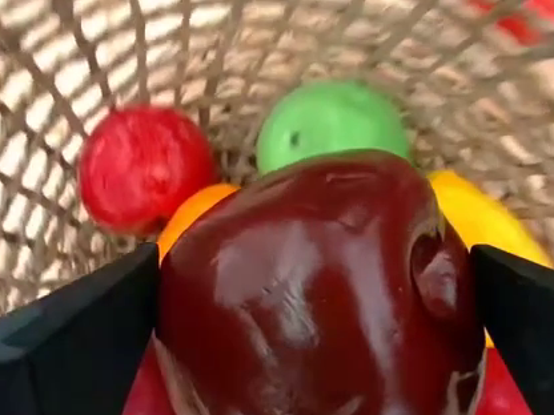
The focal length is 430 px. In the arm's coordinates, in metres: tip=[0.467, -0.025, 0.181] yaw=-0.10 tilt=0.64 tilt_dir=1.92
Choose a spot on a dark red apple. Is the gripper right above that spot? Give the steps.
Dark red apple: pixel (320, 329)
Going straight down, the gripper lands at: (321, 259)
Error right in the picture ≈ 0.006 m
Error up in the picture ≈ -0.013 m
Picture right, in the arm's axes = (cos(yaw), sin(yaw)) = (cos(-0.10), sin(-0.10)) = (0.995, -0.100)
Picture up, in the arm's axes = (-sin(yaw), cos(yaw)) = (0.100, 0.995)
Move = error right × picture right + error up × picture up = 0.006 × (0.995, -0.100) + (-0.013) × (0.100, 0.995) = (0.005, -0.014) m
Target = tip + move = (0.467, -0.025) + (0.005, -0.014) = (0.472, -0.039) m
Length of the move = √(0.005² + (-0.014)²) = 0.015 m
Lined up (within 0.02 m)? 0.015 < 0.02, so yes
